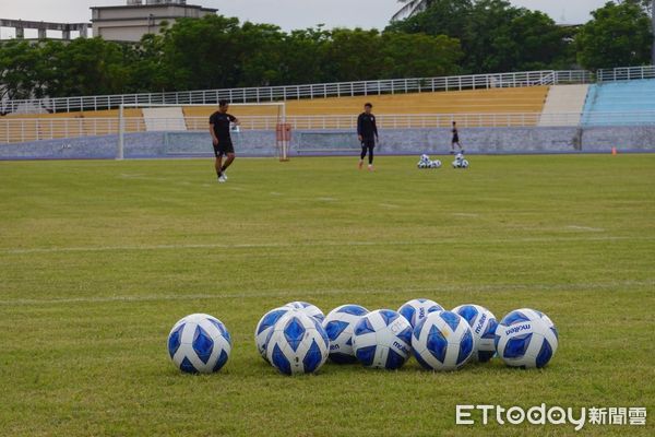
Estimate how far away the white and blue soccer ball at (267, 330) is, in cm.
780.5
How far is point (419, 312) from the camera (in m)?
8.023
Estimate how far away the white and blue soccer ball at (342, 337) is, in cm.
784.8
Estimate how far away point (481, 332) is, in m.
7.781
